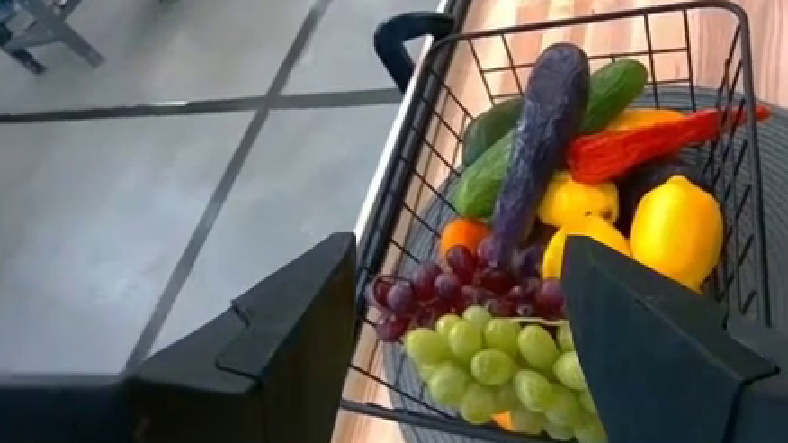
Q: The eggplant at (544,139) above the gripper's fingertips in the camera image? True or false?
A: True.
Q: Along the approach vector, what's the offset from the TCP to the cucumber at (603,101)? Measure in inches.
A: 11 inches or so.
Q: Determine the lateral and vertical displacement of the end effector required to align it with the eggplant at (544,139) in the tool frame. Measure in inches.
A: It's 3 inches to the right and 2 inches down.
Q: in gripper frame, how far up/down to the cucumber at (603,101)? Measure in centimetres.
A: Move the gripper 4 centimetres down.
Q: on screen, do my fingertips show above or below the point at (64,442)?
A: In the frame, the fingertips are above the point at (64,442).
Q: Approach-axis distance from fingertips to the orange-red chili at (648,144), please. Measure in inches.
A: About 10 inches, forward only.
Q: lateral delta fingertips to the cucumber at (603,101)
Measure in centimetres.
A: It's 12 centimetres to the right.
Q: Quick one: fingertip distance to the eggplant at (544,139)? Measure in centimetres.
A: About 27 centimetres.
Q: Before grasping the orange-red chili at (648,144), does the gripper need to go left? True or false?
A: False
